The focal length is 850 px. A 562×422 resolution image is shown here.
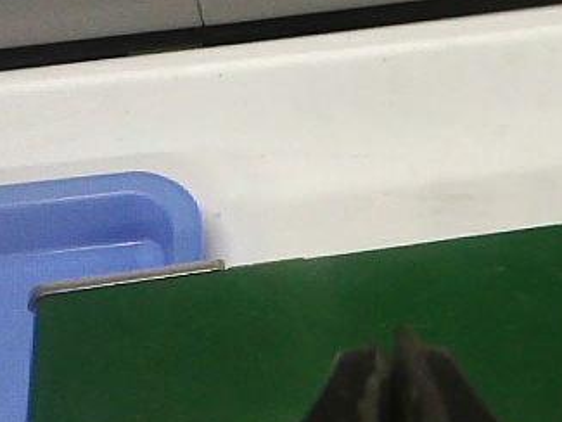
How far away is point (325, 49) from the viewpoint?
1.636 ft

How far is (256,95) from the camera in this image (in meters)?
0.487

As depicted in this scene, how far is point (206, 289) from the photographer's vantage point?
1.153 ft

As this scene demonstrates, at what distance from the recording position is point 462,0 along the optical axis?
50.3 cm

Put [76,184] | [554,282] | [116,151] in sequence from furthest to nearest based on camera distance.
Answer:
[116,151]
[76,184]
[554,282]

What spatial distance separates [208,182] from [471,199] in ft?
0.459

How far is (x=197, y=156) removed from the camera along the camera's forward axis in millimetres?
470

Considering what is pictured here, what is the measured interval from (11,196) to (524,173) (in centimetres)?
25.8

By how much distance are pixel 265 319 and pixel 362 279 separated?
4.2cm

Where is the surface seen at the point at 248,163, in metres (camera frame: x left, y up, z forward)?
(0.017, 0.026, 0.464)

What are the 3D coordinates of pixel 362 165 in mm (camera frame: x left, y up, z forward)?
(-43, 25, 453)

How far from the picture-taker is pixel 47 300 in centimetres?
35.8

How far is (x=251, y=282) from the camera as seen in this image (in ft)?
1.151

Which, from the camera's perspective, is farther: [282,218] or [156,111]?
[156,111]

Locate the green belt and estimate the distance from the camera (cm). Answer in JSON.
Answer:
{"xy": [524, 388], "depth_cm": 31.4}

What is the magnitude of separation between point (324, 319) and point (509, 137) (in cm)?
17.4

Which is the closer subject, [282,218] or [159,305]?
[159,305]

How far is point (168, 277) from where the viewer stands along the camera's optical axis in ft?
1.170
